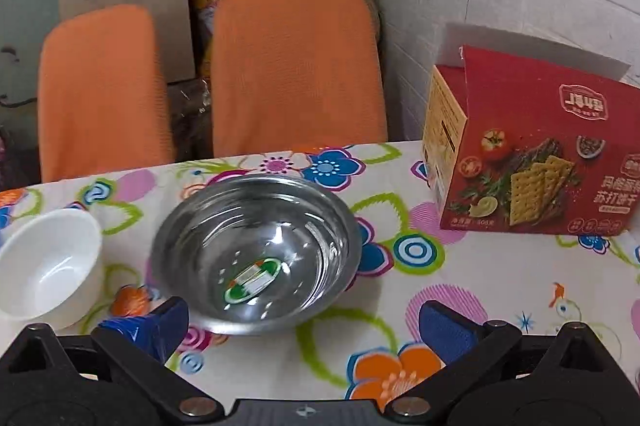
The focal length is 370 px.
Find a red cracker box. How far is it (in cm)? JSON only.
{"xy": [532, 145], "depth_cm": 24.1}
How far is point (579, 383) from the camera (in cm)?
5.1
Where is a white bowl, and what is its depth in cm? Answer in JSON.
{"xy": [46, 271], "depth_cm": 26.9}
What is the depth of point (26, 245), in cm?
24.8
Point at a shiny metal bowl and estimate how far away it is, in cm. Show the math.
Location: (257, 253)
Edges: (152, 270), (360, 238)
Apparent span = √((360 - 152)² + (270 - 238)²) = 210 px
True span ≈ 14.1 cm
Distance = focal length × true span / apparent span = 370 × 14.1 / 210 = 24.8 cm
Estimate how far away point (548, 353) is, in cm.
6.7
